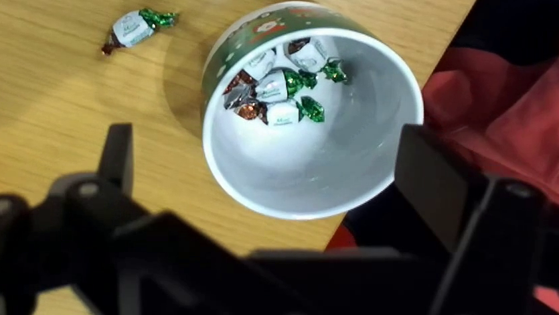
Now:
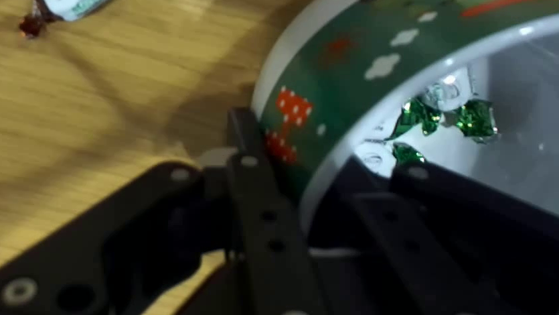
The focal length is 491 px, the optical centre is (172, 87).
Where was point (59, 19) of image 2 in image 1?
[123, 46]
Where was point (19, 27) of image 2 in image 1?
[101, 49]
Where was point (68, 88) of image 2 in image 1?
[122, 83]
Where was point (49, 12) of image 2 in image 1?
[118, 42]
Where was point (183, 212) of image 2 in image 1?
on the gripper
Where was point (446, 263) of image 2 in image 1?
on the gripper
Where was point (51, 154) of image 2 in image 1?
[109, 122]
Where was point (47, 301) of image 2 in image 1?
on the gripper
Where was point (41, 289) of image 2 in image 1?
on the gripper
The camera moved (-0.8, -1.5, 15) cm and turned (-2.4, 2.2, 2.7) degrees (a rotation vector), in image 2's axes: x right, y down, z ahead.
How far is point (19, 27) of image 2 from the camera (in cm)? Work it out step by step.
Same point in image 1: (101, 49)
Lens distortion: small
Corrected for the turn = (101, 49) rotated by (2.4, -2.2, -2.7) degrees = (79, 32)
Parallax in x = 79 − 19 = 60 px
Pixels from centre = 79 − 172 = -93 px
Depth = (focal length × move right − pixels from centre × move ahead) ÷ parallax = (491 × (-0.8) − (-93) × 15) ÷ 60 = (-392.8 − (-1395)) ÷ 60 = 1002.2 ÷ 60 = 16.7 cm
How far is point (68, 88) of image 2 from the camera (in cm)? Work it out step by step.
Same point in image 1: (122, 83)
Lens distortion: small
Corrected for the turn = (122, 83) rotated by (2.4, -2.2, -2.7) degrees = (102, 65)
Parallax in x = 102 − 68 = 34 px
Pixels from centre = 102 − 172 = -70 px
Depth = (focal length × move right − pixels from centre × move ahead) ÷ parallax = (491 × (-0.8) − (-70) × 15) ÷ 34 = (-392.8 − (-1050)) ÷ 34 = 657.2 ÷ 34 = 19.3 cm
